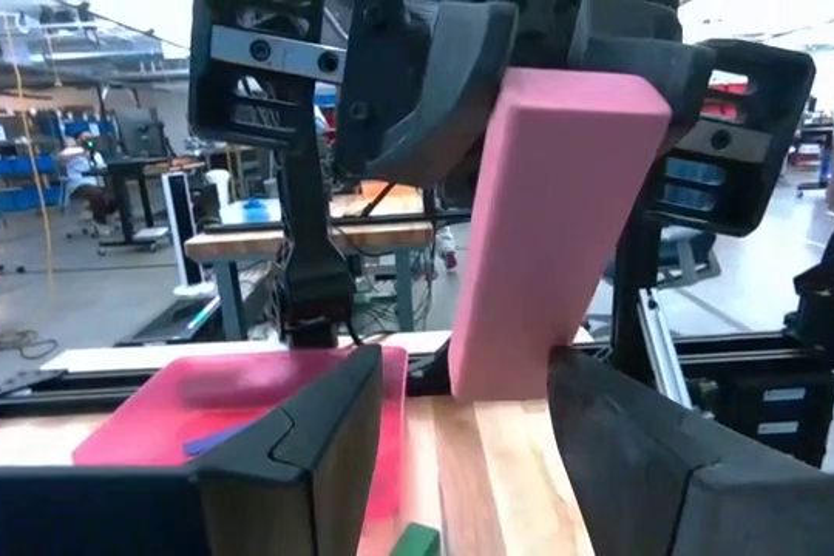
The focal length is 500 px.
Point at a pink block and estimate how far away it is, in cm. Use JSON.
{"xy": [578, 128], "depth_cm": 7.6}
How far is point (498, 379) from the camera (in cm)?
11.2
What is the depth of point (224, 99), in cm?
14.9
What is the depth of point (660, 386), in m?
0.512
